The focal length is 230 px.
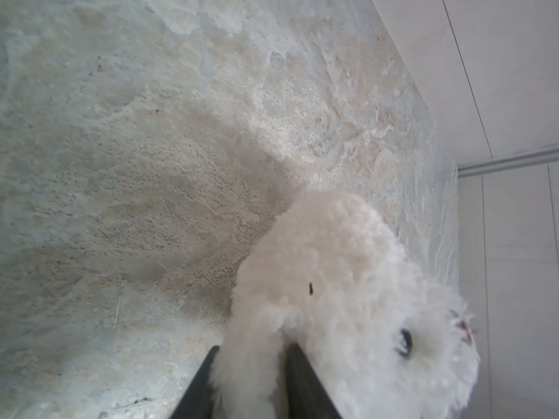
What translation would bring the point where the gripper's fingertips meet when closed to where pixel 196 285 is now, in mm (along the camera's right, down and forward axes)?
(-45, -8, 59)

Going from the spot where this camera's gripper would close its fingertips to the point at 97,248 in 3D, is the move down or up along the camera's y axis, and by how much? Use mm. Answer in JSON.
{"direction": "up", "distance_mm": 37}

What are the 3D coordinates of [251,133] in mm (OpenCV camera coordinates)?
(-25, -58, 198)

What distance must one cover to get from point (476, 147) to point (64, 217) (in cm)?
90.6

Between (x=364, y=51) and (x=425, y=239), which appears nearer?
(x=364, y=51)

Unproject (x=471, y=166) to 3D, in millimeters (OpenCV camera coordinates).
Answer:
(564, -116, 778)

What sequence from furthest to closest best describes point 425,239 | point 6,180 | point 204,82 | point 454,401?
point 425,239
point 204,82
point 454,401
point 6,180

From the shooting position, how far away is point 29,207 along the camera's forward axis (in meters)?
0.096

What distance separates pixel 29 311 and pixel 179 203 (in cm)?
8.7

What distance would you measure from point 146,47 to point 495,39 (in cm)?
60.3

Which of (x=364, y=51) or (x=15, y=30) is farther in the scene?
(x=364, y=51)

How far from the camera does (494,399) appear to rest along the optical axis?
597 millimetres

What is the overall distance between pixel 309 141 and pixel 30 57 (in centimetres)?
21.2

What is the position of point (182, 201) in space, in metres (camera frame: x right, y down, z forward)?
(-0.065, -0.005, 0.149)

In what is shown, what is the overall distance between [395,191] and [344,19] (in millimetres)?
244

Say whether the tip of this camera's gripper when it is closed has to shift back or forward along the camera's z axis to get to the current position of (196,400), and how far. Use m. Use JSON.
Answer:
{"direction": "back", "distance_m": 0.031}

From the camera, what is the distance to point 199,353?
0.146 m

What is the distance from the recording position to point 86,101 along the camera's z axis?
11.7 cm

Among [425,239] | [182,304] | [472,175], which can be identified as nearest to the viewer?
[182,304]

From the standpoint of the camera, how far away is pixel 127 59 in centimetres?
13.4

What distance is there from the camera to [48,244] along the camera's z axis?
0.099 meters

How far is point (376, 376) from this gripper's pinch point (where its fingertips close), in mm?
56

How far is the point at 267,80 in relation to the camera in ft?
0.714

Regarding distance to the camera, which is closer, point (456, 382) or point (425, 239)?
point (456, 382)

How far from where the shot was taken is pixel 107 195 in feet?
0.389

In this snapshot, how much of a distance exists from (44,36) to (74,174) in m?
0.064

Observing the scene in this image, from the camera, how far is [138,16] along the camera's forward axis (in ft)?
0.464
